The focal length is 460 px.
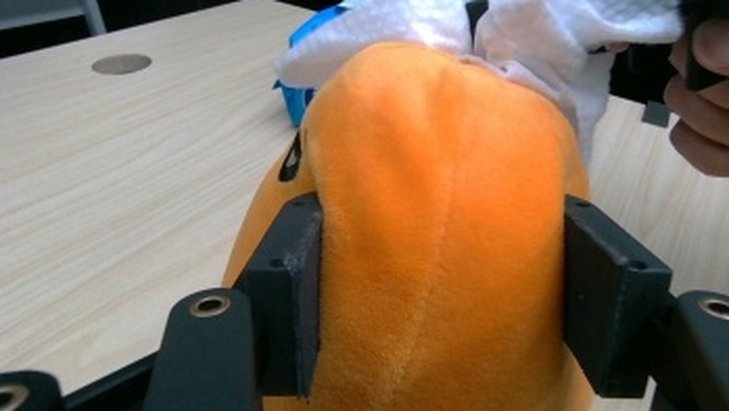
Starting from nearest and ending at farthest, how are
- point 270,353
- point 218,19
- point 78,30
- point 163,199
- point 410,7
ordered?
point 270,353 → point 410,7 → point 163,199 → point 218,19 → point 78,30

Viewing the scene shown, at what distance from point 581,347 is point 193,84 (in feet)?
1.30

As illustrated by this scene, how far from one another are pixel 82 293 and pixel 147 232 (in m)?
0.04

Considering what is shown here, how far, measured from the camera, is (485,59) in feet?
0.39

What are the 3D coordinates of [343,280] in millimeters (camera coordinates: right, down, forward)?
(-3, 13, 80)

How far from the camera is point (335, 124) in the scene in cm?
8.7

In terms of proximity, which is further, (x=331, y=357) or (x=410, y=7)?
(x=410, y=7)

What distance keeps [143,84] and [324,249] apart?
380 mm

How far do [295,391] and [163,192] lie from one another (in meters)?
0.24

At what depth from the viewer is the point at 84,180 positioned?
0.951 ft

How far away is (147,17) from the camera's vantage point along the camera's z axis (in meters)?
1.67

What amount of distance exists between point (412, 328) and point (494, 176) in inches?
1.18

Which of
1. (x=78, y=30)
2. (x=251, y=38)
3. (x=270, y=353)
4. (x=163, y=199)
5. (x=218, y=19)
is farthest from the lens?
(x=78, y=30)

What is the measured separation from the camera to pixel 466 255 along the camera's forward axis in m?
0.08

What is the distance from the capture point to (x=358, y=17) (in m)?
0.13

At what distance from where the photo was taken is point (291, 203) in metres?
0.09

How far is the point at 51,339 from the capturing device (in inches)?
8.01

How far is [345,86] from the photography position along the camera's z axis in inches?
3.43

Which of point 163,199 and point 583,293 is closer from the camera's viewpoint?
point 583,293

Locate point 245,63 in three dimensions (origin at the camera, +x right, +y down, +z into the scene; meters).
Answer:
(-0.113, -0.137, 0.440)

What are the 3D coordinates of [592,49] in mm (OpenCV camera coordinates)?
(61, -42, 116)

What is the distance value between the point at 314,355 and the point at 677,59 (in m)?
0.17
